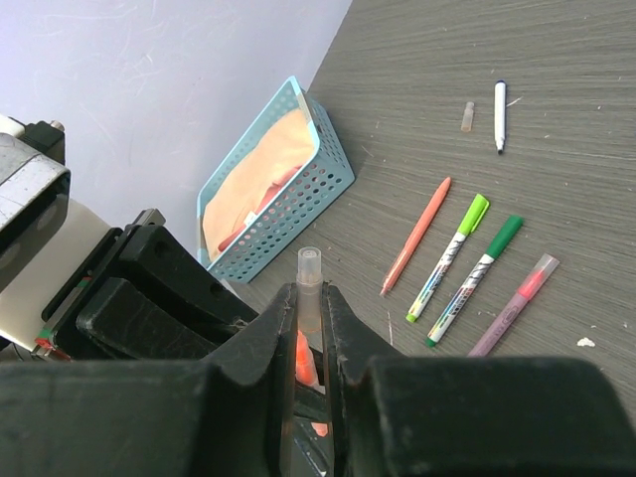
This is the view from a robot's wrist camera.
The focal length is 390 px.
Query: Estimate the camera's range to the white pen located at <499, 113>. (in inches) Round it. Format: JSON
Result: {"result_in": 15}
Query: distance camera the small cap located at <467, 116>
(in inches) Round it. Format: JSON
Result: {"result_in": 17}
Query: need distance the light green pen located at <449, 256> to the pale orange pen located at <417, 234>
(in inches) Round it. Format: JSON
Result: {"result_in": 2}
Query: Figure out whether the spot at <416, 295> or the spot at <343, 64> is nearer the camera. Format: JSON
Result: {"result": "spot at <416, 295>"}
Query: How far is the light green pen located at <449, 256> from me, looking through this camera, in inches? Round it. Format: JSON
Result: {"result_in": 15}
Query: Does the dark green pen located at <477, 278> lie farther from the camera than the blue basket located at <309, 204>? Format: JSON
Result: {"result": false}
Query: Which sits further from the lens, the pink pen located at <517, 304> or the pale orange pen located at <417, 234>? Format: JSON
Result: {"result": "pale orange pen"}
Query: ok so the spot at <97, 17> and the spot at <537, 170>, which one is further away from the camera in this shot
Format: JSON
Result: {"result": "spot at <97, 17>"}
